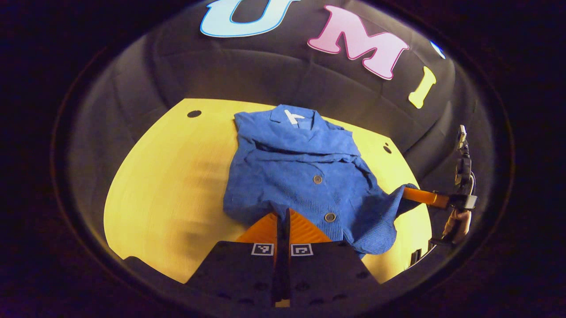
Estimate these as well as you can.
Question: Tell me whether the spot at 287,109 is closer to the camera than the spot at 206,164.
Answer: nope

Question: Give the 3D distance separating the spot at 300,190 and the spot at 239,196.
Answer: ~4.7 inches

Question: Depth-wise, how much farther is the spot at 177,136 than the spot at 300,190?
Answer: It's 2.7 inches farther away.

Question: How far is the spot at 292,77 away from the spot at 287,109?
Answer: Best guess: 5.7 inches.

Question: Is it the case that the spot at 214,184 lies farther from the camera than the spot at 292,77?
Answer: nope

Question: distance from camera to the spot at 239,196?
Answer: The depth is 9.9 inches.

